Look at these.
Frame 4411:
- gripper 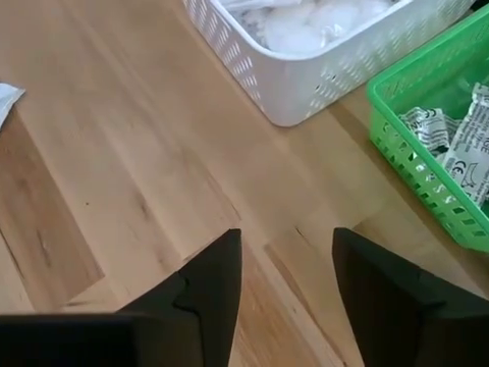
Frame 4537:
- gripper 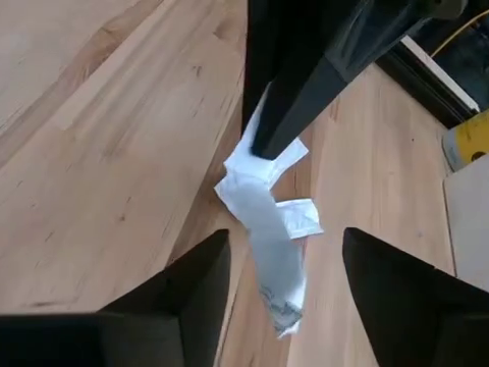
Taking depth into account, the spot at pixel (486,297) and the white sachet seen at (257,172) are three inches apart.
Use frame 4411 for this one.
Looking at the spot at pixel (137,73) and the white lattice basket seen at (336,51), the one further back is the spot at pixel (137,73).
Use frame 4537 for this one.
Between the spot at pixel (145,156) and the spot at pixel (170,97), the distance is two inches.
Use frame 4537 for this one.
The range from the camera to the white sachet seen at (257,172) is four inches.
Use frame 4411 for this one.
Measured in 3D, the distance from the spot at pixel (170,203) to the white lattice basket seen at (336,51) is five inches.
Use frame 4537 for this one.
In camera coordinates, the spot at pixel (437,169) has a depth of sixteen inches.
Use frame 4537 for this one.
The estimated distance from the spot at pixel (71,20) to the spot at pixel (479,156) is eighteen inches.
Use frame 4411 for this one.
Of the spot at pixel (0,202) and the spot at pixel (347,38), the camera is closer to the spot at pixel (347,38).
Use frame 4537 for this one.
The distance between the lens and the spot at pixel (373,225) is eleven inches.
